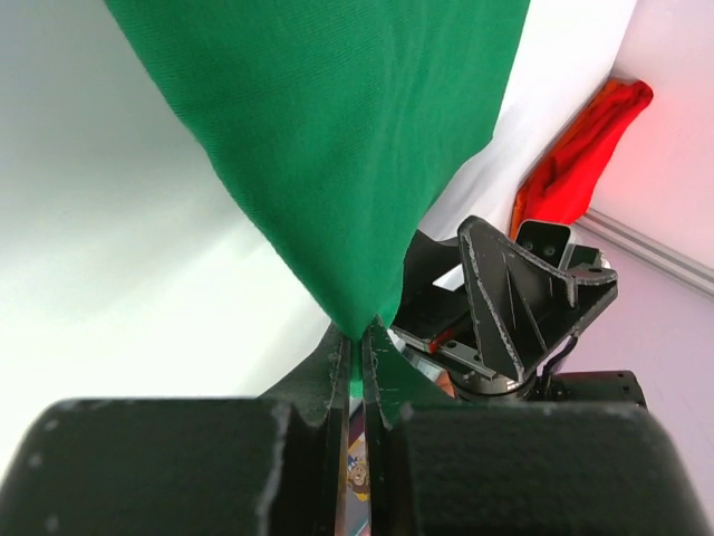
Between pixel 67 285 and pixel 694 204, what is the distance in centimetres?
69.3

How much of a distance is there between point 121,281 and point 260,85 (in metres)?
0.093

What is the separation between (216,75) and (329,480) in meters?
0.084

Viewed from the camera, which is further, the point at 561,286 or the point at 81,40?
the point at 561,286

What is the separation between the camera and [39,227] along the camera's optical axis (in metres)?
0.121

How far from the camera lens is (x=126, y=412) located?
34mm

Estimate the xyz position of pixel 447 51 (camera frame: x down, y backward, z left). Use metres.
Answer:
(-0.098, -0.193, -0.039)

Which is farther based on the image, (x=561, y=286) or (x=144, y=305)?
(x=561, y=286)

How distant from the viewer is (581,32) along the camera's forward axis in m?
0.359

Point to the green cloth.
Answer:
(336, 134)

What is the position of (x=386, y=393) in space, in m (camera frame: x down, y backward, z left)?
(0.023, -0.081, -0.005)

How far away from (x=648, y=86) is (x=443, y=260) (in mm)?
395

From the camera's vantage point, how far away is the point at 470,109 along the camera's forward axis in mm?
240

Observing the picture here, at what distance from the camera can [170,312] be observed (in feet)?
0.589

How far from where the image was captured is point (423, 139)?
0.699 ft

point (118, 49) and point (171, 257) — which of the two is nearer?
point (118, 49)

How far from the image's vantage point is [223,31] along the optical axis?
9.1 centimetres

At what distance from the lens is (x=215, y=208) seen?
0.545 feet
